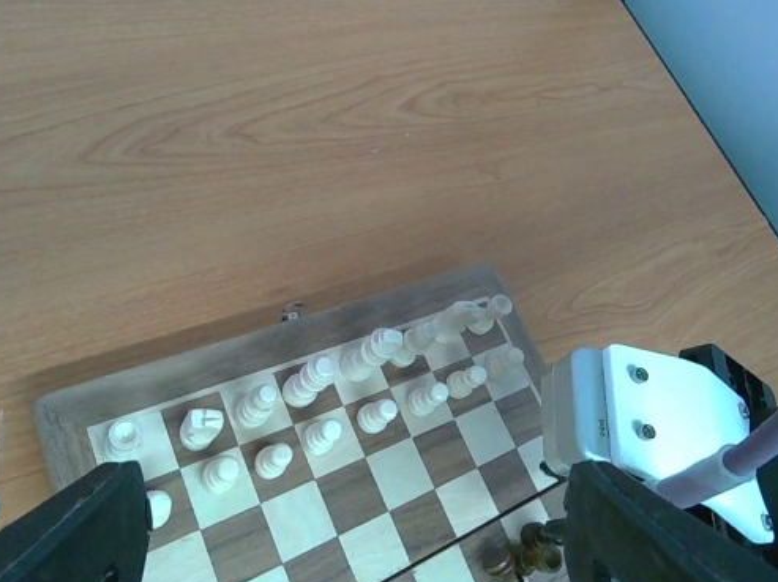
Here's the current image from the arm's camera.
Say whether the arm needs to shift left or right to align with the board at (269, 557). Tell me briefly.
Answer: Left for the board at (269, 557).
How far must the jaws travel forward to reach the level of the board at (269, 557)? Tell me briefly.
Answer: 13.7cm or so.
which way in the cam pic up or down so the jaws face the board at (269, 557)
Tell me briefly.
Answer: Down, in the image.
